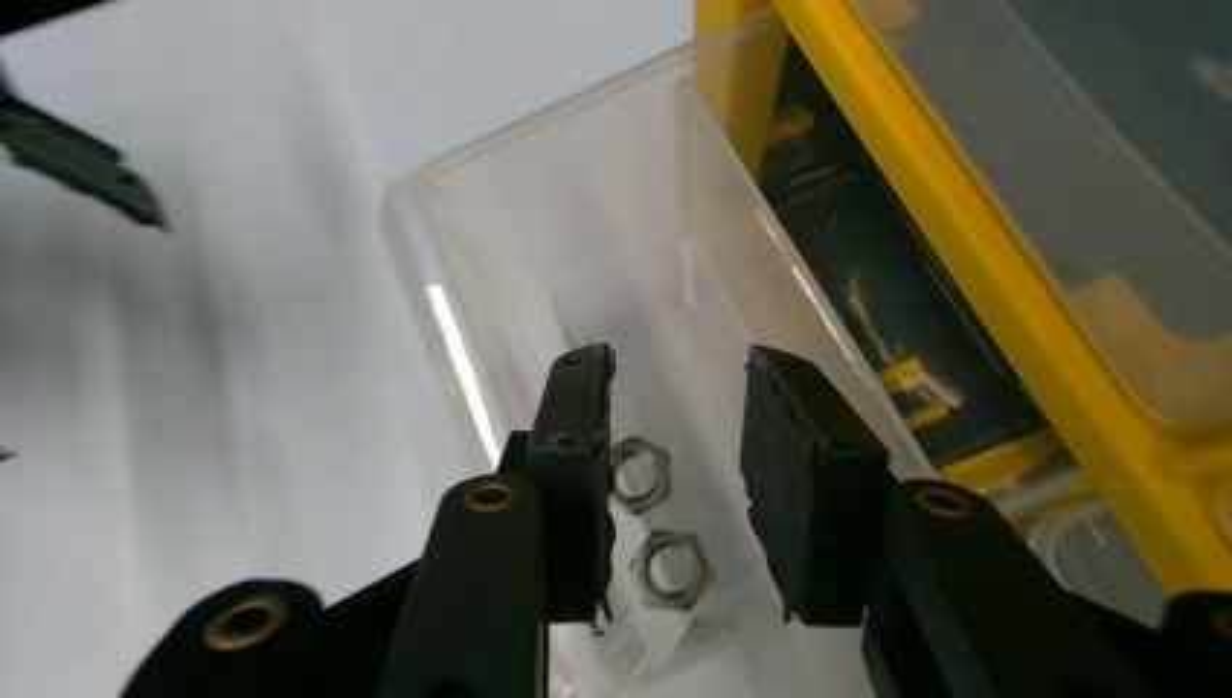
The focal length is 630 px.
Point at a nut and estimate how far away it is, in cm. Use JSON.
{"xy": [661, 597], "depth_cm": 17.0}
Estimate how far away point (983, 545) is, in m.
0.06
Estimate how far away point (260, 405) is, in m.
0.24
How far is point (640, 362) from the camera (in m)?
0.23
